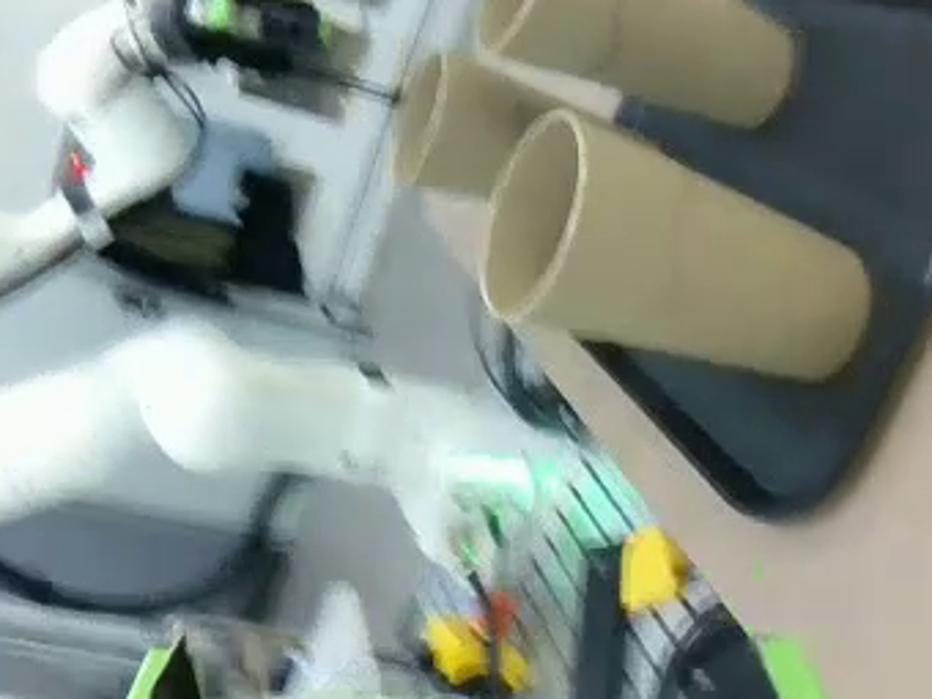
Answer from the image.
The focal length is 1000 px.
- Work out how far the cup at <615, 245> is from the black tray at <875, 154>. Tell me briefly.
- 6 inches or so.
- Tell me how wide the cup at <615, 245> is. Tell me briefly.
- About 3 inches.
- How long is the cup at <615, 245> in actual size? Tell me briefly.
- It's about 7 inches long.
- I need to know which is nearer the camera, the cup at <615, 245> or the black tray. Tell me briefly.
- The cup sits closer.
